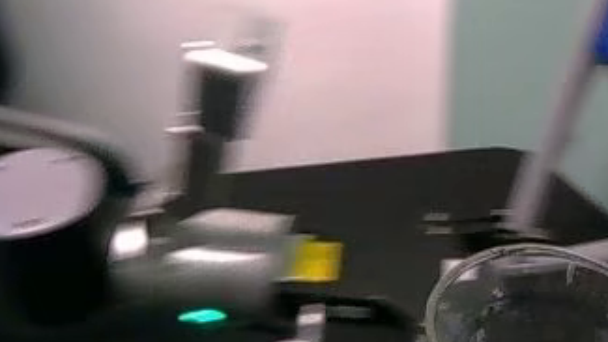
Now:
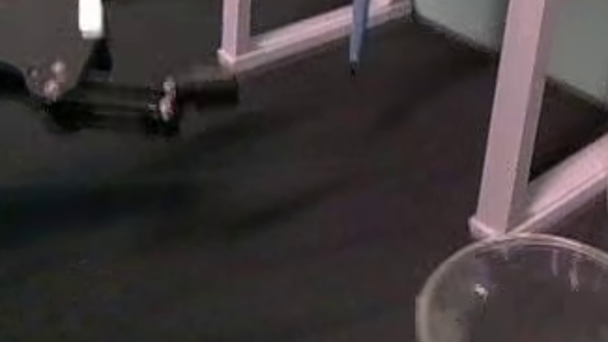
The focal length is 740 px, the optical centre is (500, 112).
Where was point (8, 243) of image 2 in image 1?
out of view
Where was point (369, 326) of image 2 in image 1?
out of view
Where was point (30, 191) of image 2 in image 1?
out of view
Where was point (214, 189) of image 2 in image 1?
out of view
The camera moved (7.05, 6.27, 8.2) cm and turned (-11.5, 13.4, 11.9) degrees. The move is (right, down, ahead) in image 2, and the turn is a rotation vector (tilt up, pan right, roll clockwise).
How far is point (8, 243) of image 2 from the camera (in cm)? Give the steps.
Same point in image 1: out of view, so can't triangulate
Estimated depth ≈ 37.8 cm
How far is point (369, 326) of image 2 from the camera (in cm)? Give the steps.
Same point in image 1: out of view, so can't triangulate
Estimated depth ≈ 32.8 cm
